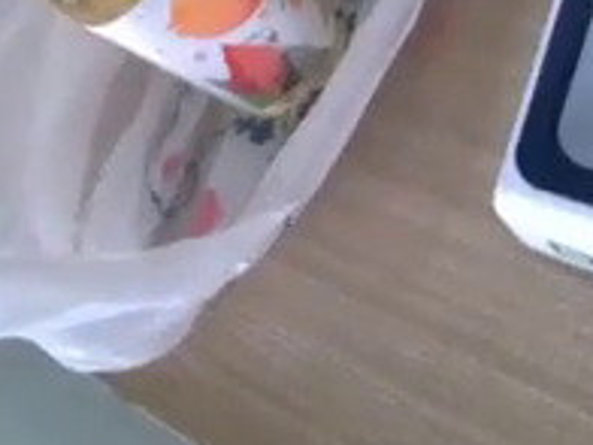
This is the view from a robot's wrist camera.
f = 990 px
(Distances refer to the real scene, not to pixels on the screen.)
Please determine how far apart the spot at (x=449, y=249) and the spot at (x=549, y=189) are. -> 0.077 m
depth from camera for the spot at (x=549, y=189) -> 0.327 m
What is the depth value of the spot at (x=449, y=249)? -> 0.398 m
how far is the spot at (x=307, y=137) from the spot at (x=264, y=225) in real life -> 0.039 m
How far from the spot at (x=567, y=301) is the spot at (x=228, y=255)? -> 0.126 m
